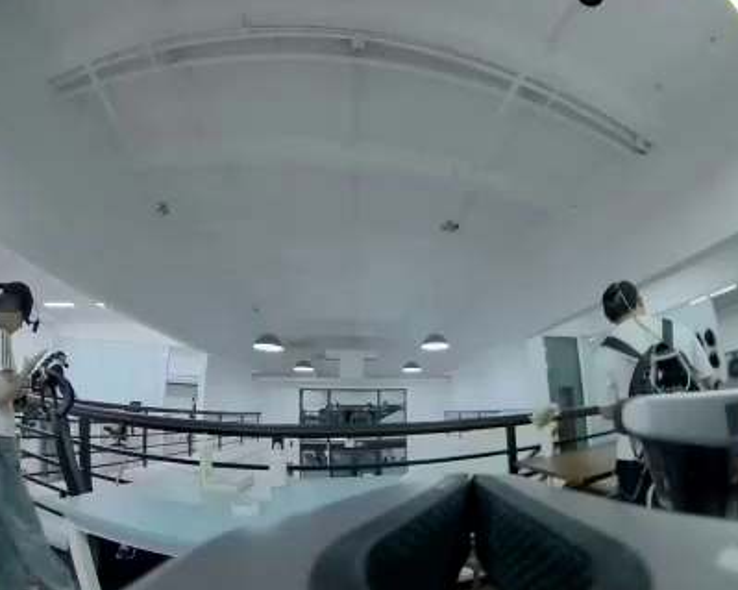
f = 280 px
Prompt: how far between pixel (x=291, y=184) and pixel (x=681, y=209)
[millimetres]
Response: 4249mm

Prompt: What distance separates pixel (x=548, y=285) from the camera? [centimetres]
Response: 350.8cm

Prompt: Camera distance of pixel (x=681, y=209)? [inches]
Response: 59.6in

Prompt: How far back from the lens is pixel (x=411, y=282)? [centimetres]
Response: 527.8cm

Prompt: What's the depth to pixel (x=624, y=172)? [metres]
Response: 2.152m

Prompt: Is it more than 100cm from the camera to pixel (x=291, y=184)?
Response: Yep

